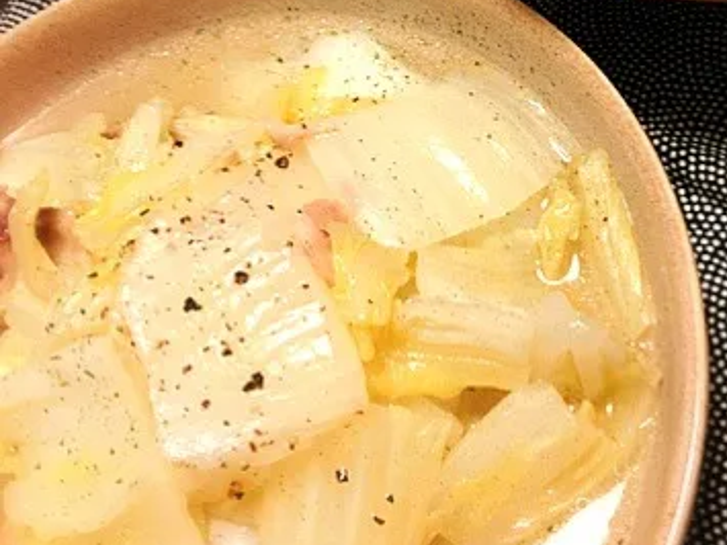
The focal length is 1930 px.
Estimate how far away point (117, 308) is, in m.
0.385
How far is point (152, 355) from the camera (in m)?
0.376
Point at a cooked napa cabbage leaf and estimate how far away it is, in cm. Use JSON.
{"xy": [437, 160], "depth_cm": 40.8}
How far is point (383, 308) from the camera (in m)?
0.382
